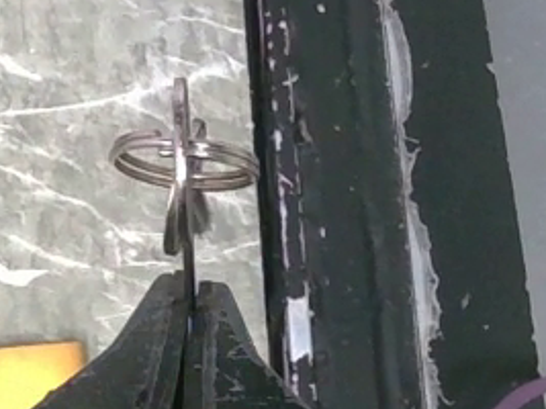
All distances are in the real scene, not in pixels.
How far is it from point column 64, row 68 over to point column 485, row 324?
24.0 cm

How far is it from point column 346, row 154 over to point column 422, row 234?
5.4 cm

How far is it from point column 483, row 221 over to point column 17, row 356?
22.9 cm

